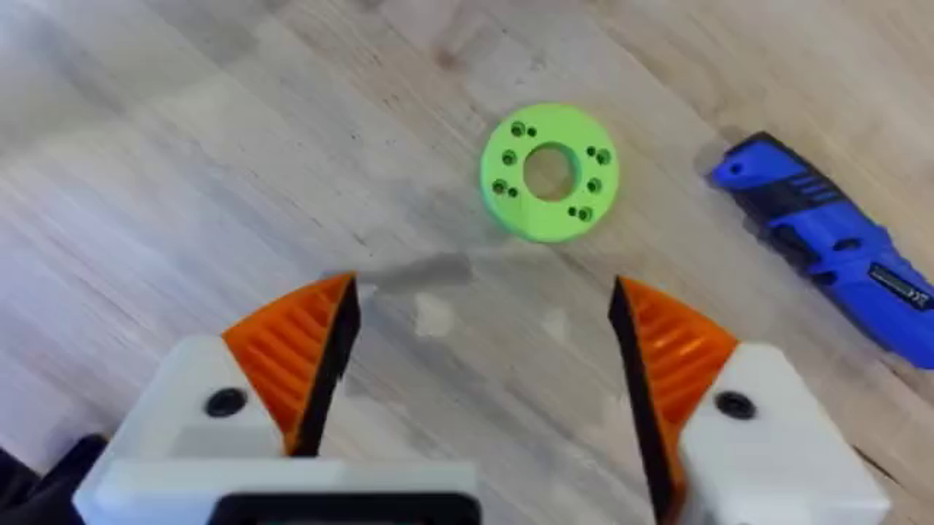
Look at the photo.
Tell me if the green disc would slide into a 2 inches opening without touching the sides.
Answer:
no
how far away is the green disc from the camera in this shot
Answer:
about 14 inches
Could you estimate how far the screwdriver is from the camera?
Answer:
about 13 inches
